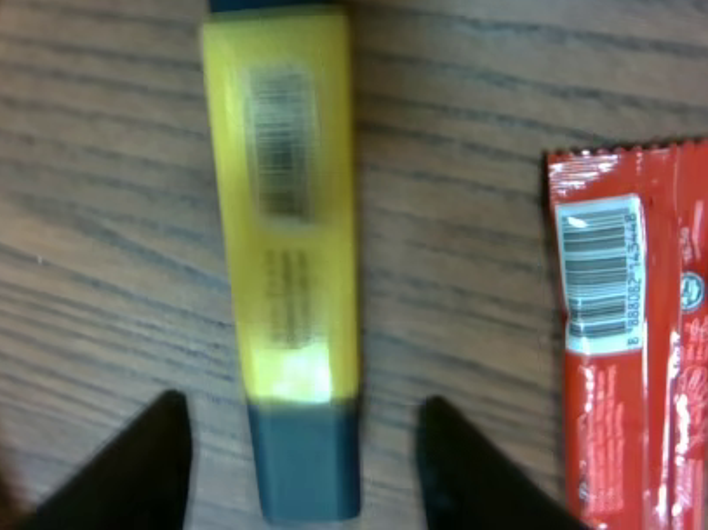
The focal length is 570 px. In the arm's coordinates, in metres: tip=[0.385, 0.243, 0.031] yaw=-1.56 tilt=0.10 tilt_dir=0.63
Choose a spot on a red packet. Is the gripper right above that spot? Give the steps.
Red packet: pixel (625, 193)
Going straight down, the gripper lands at: (313, 376)
Gap right in the picture ≈ 0.059 m
Gap up in the picture ≈ 0.032 m
Picture right, in the arm's axes = (cos(yaw), sin(yaw)) = (cos(-1.56), sin(-1.56)) = (0.011, -1.000)
Picture up, in the arm's axes = (-sin(yaw), cos(yaw)) = (1.000, 0.011)
Move = gap right × picture right + gap up × picture up = 0.059 × (0.011, -1.000) + 0.032 × (1.000, 0.011) = (0.033, -0.059) m
Target = tip + move = (0.385, 0.243) + (0.033, -0.059) = (0.418, 0.184) m
Length of the move = √(0.033² + (-0.059)²) = 0.068 m
Lined up (within 0.02 m)? 0.068 ≥ 0.02, so no
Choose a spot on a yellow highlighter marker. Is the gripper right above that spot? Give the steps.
Yellow highlighter marker: pixel (277, 28)
Going straight down, the gripper lands at: (313, 376)
Gap right in the picture ≈ -0.005 m
Gap up in the picture ≈ 0.062 m
Picture right, in the arm's axes = (cos(yaw), sin(yaw)) = (cos(-1.56), sin(-1.56)) = (0.011, -1.000)
Picture up, in the arm's axes = (-sin(yaw), cos(yaw)) = (1.000, 0.011)
Move = gap right × picture right + gap up × picture up = -0.005 × (0.011, -1.000) + 0.062 × (1.000, 0.011) = (0.062, 0.006) m
Target = tip + move = (0.385, 0.243) + (0.062, 0.006) = (0.447, 0.249) m
Length of the move = √(0.062² + 0.006²) = 0.062 m
Lined up (within 0.02 m)? 0.062 ≥ 0.02, so no
